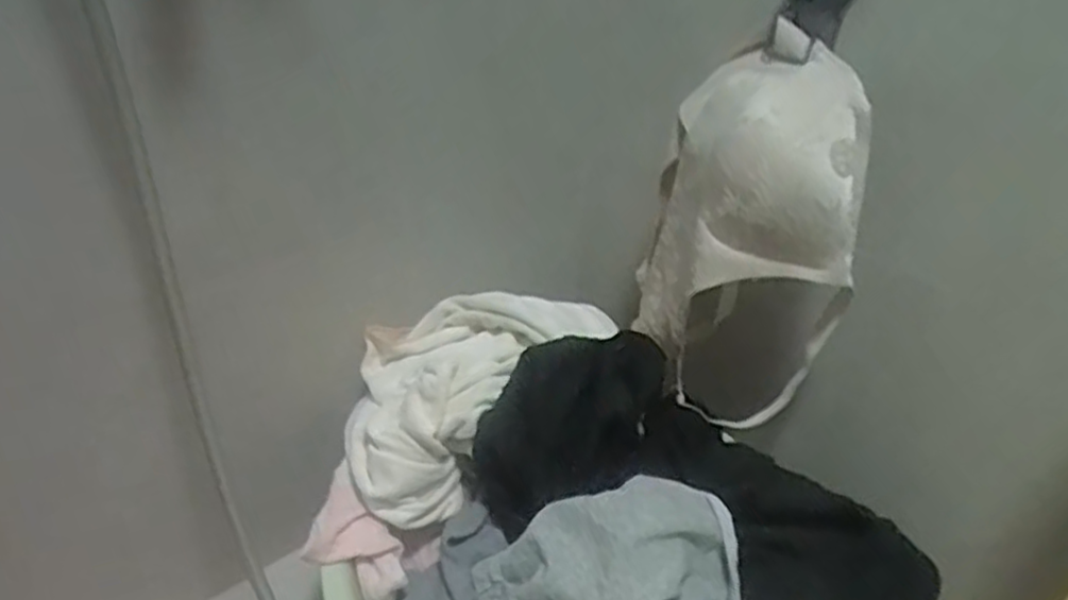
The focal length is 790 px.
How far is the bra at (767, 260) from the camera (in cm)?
76.5
